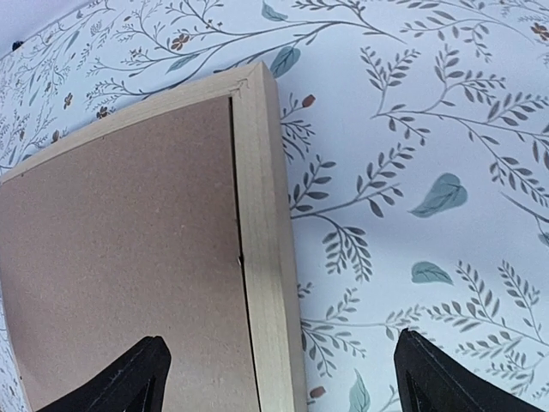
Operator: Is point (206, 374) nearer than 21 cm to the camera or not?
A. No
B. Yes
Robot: B. Yes
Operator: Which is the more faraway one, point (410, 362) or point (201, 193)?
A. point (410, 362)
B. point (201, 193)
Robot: B. point (201, 193)
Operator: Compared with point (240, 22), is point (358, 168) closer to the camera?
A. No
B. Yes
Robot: B. Yes
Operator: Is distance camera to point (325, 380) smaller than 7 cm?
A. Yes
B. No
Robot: B. No
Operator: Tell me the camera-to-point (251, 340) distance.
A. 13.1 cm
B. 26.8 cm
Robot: A. 13.1 cm
